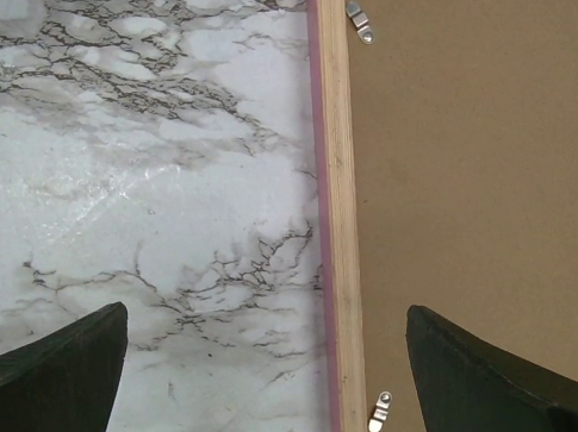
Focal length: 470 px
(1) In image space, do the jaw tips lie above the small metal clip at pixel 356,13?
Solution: no
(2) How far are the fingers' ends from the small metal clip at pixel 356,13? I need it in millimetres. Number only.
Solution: 190
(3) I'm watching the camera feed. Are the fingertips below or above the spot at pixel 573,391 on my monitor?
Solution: above
